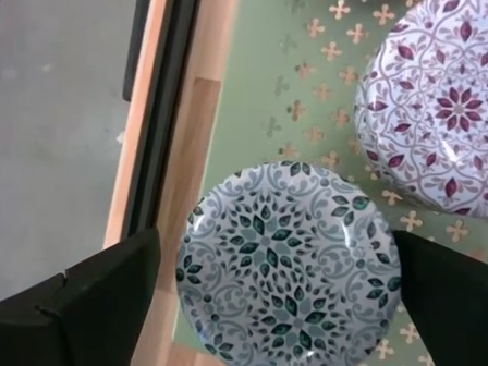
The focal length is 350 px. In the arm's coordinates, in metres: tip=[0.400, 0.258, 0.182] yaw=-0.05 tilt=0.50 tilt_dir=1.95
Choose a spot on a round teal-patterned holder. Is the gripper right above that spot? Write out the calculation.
Round teal-patterned holder: at (290, 269)
Where the gripper would land: (276, 245)
Gap right in the picture ≈ 0.006 m
Gap up in the picture ≈ -0.004 m
Picture right, in the arm's axes = (cos(yaw), sin(yaw)) = (cos(-0.05), sin(-0.05)) = (0.999, -0.050)
Picture up, in the arm's axes = (-sin(yaw), cos(yaw)) = (0.050, 0.999)
Move = gap right · picture right + gap up · picture up = 0.006 · (0.999, -0.050) + (-0.004) · (0.050, 0.999) = (0.006, -0.004) m
Goal = tip + move = (0.400, 0.258) + (0.006, -0.004) = (0.406, 0.254) m
Length of the move = √(0.006² + (-0.004)²) = 0.007 m
Lined up (within 0.02 m)? 0.007 < 0.02, so yes
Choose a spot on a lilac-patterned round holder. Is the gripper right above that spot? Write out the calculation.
Lilac-patterned round holder: at (479, 97)
Where the gripper would land: (276, 245)
Gap right in the picture ≈ 0.055 m
Gap up in the picture ≈ 0.040 m
Picture right, in the arm's axes = (cos(yaw), sin(yaw)) = (cos(-0.05), sin(-0.05)) = (0.999, -0.050)
Picture up, in the arm's axes = (-sin(yaw), cos(yaw)) = (0.050, 0.999)
Move = gap right · picture right + gap up · picture up = 0.055 · (0.999, -0.050) + 0.040 · (0.050, 0.999) = (0.057, 0.037) m
Goal = tip + move = (0.400, 0.258) + (0.057, 0.037) = (0.457, 0.295) m
Length of the move = √(0.057² + 0.037²) = 0.068 m
Lined up (within 0.02 m)? 0.068 ≥ 0.02, so no
